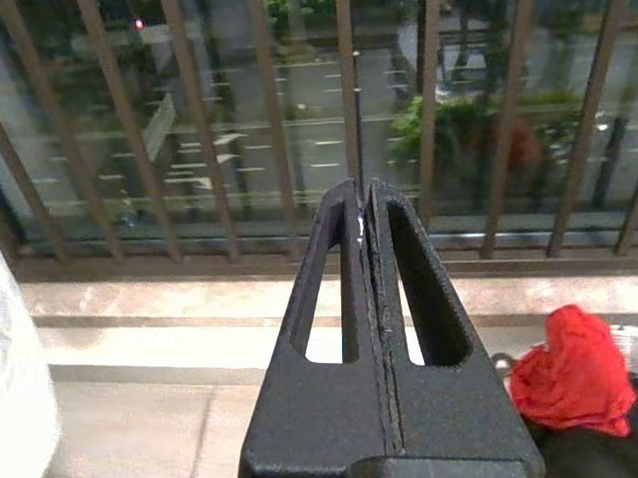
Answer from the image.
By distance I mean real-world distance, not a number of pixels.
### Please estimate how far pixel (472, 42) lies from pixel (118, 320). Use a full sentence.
In the real scene, pixel (472, 42) and pixel (118, 320) are separated by 84.1 cm, point to point.

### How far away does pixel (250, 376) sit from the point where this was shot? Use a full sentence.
From where the picture was taken, pixel (250, 376) is about 119.3 cm away.

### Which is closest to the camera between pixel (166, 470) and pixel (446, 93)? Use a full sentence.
Between pixel (166, 470) and pixel (446, 93), the one that comes first in depth is pixel (446, 93).

